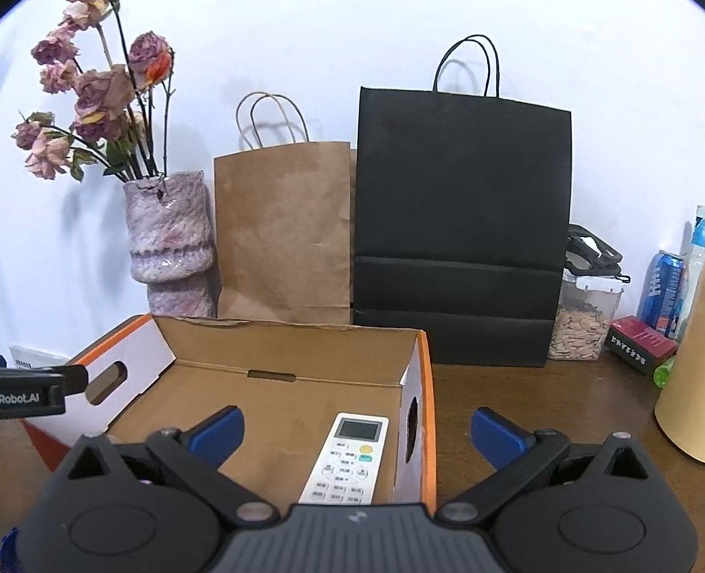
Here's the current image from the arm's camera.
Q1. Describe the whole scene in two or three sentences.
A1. A brown wooden surface against a pale wall holds an open box with a remote control inside, in front of a vase of flowers and upright brown and black paper bags. To the right are a clear container, a blue can and a small dark red box. Dark gripper parts with blue pads reach in from the bottom of the view.

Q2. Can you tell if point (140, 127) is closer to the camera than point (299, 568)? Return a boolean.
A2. False

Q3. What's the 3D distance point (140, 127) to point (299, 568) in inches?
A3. My estimate is 21.4 in.

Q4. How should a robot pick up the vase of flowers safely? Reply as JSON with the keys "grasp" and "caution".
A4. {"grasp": "Hold the vase firmly around its body and keep it upright", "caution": "Avoid touching or knocking the delicate flowers and stems"}

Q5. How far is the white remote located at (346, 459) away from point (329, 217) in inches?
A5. I get 11.7 in.

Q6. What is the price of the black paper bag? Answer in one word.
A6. Unknown

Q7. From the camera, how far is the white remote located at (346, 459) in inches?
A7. Depth: 9.3 in.

